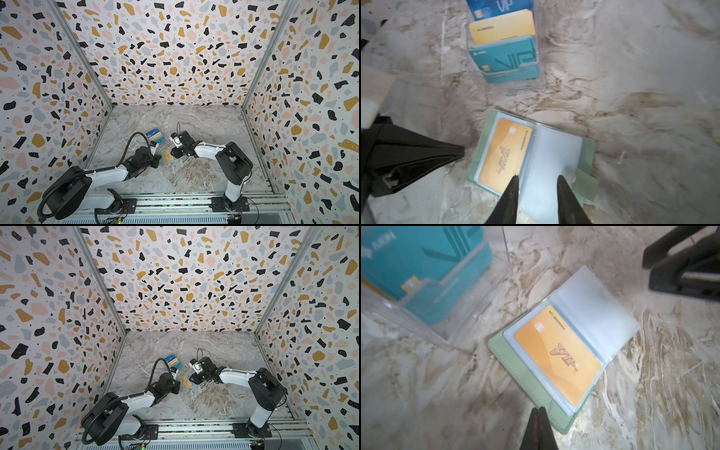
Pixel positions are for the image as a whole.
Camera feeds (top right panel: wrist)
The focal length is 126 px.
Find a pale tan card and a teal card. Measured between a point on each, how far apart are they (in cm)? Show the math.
Pale tan card: at (502, 27), depth ~ 16.5 cm
Teal card: at (506, 58), depth ~ 17.2 cm
Offset in the image plane ~ 3.5 cm
Depth offset = 17.2 - 16.5 = 0.7 cm
Straight-line distance = sqrt(offset in the image plane**2 + depth offset**2) = sqrt(3.5**2 + 0.7**2) = 3.6 cm
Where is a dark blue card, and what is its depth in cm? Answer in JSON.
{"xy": [494, 8], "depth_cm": 17.5}
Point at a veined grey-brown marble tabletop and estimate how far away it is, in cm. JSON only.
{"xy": [633, 116], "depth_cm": 15.8}
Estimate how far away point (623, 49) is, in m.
0.18
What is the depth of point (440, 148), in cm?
15.1
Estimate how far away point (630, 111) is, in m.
0.16
